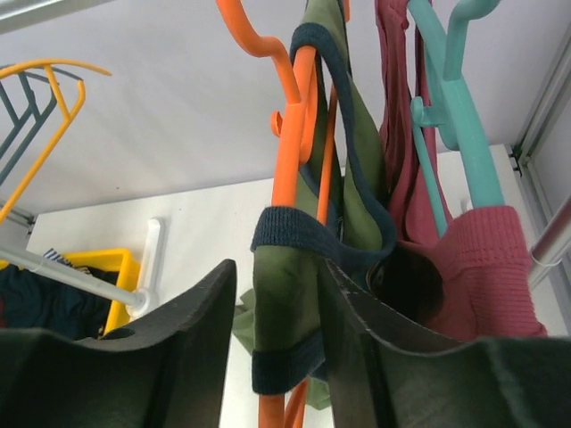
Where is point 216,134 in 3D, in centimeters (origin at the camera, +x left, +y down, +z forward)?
(12.7, -15.2, 64.0)

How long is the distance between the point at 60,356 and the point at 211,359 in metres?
0.065

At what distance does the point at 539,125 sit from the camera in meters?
0.570

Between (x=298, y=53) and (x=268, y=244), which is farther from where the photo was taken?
(x=298, y=53)

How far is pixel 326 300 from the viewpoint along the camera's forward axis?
12.7 cm

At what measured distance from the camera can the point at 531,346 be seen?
0.110ft

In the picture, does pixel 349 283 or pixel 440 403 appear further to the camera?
pixel 349 283

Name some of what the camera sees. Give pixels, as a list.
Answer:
- teal hanger (464, 98)

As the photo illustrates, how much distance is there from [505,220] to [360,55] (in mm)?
438

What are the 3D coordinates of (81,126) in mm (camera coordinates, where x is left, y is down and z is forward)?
(369, -164, 626)

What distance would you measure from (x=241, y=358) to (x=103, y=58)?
0.516 meters

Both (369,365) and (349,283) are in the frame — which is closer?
(369,365)

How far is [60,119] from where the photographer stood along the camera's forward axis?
0.616m

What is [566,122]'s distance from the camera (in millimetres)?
516

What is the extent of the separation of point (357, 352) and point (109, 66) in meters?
0.572

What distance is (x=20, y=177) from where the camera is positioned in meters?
0.783

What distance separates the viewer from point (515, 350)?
33 millimetres

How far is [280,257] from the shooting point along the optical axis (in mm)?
130
